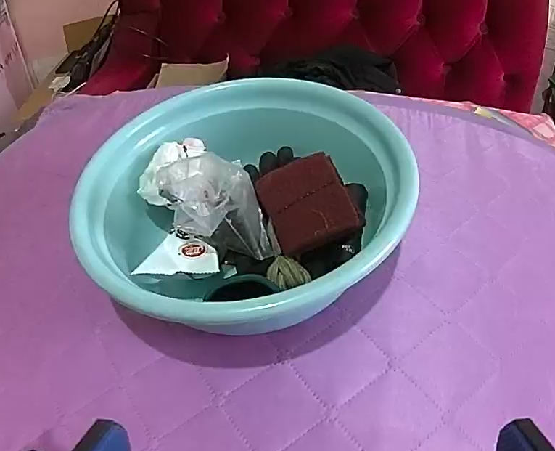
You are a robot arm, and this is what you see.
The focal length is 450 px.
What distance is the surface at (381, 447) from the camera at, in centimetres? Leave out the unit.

26.8

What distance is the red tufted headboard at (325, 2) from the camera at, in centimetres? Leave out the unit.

110.3

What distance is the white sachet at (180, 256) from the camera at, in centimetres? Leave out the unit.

35.0

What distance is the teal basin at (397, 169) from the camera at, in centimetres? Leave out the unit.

32.9

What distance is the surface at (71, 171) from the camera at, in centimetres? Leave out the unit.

50.6

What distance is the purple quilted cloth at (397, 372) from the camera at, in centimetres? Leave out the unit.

30.5

